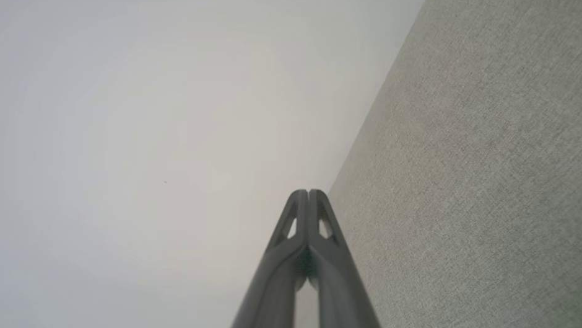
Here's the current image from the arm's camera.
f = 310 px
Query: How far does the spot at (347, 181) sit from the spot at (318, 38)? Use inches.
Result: around 10.0 inches
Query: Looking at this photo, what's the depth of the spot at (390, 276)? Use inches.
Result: around 9.8 inches
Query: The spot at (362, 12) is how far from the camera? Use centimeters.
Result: around 51.5 centimeters
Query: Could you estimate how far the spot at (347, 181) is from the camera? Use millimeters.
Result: around 420 millimeters
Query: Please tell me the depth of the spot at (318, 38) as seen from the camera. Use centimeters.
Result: around 51.2 centimeters
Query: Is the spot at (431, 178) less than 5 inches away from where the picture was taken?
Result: no
